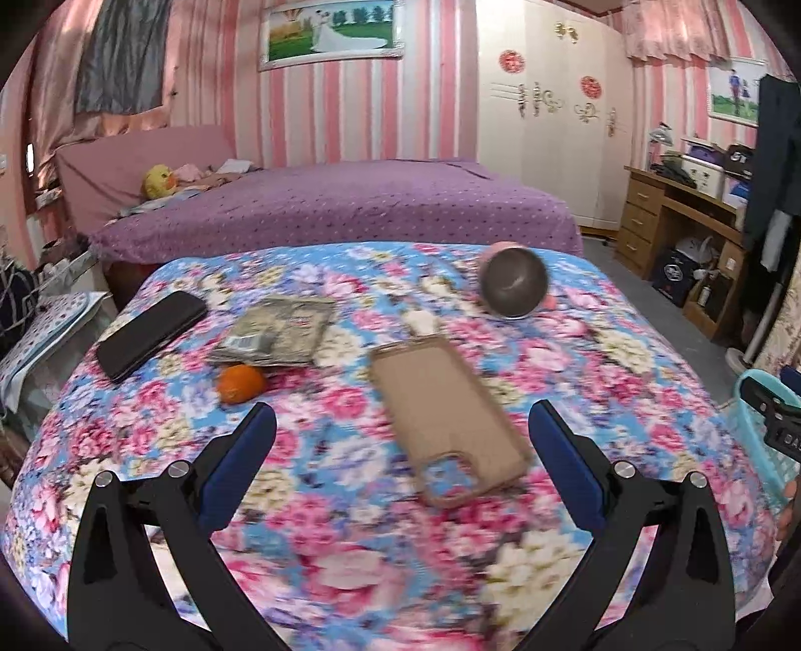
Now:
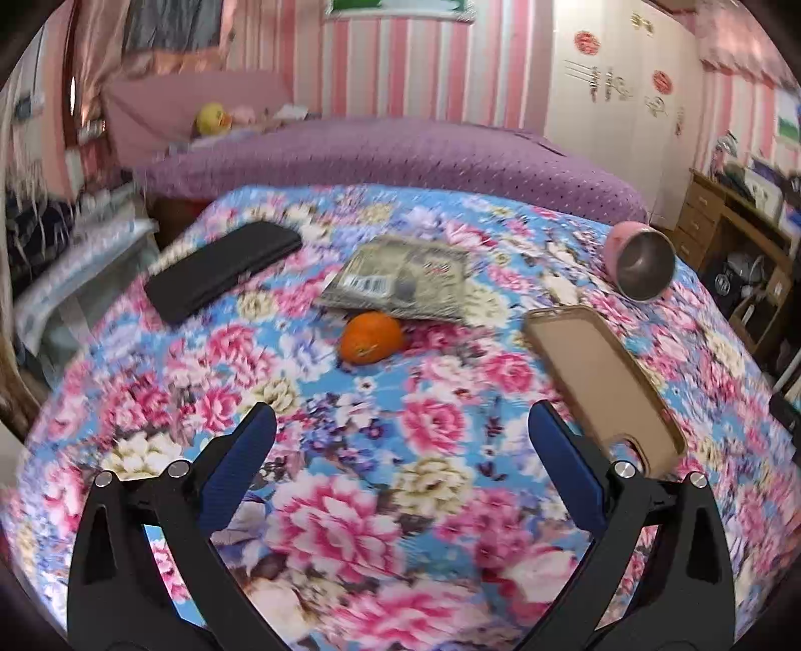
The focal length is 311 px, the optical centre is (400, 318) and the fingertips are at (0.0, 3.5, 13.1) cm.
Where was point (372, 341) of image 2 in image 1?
[235, 386]
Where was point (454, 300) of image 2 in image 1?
[305, 347]
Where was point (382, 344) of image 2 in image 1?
[242, 388]
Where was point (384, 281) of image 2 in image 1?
[253, 338]
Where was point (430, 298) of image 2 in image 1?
[286, 348]
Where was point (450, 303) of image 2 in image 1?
[302, 351]
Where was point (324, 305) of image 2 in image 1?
[211, 361]
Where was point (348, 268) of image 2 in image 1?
[232, 330]
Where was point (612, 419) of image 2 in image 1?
[442, 437]
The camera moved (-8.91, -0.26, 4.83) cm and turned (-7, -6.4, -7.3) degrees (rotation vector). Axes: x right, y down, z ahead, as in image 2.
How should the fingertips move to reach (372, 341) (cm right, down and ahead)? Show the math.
Same point in image 1: (235, 386)
Lens distortion: too large to triangulate
Estimated depth ≈ 18.0 cm
Right of the camera = (x − centre x) × depth ÷ focal length = (372 − 400) × 18.0 ÷ 311 = -1.6 cm
Down from the camera = (y − centre y) × depth ÷ focal length = (341 − 318) × 18.0 ÷ 311 = 1.3 cm
Offset = (right, down, depth) − fingertips = (-1.6, 1.3, 18.0) − (0.0, 3.5, 13.1) = (-1.6, -2.2, 4.9) cm
Would closing now pinch that exact spot? no
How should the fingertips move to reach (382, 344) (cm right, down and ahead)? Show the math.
Same point in image 1: (242, 388)
Lens distortion: too large to triangulate
Estimated depth ≈ 18.3 cm
Right of the camera = (x − centre x) × depth ÷ focal length = (382 − 400) × 18.3 ÷ 311 = -1.1 cm
Down from the camera = (y − centre y) × depth ÷ focal length = (344 − 318) × 18.3 ÷ 311 = 1.5 cm
Offset = (right, down, depth) − fingertips = (-1.1, 1.5, 18.3) − (0.0, 3.5, 13.1) = (-1.1, -2.0, 5.2) cm
Would closing now pinch that exact spot? no
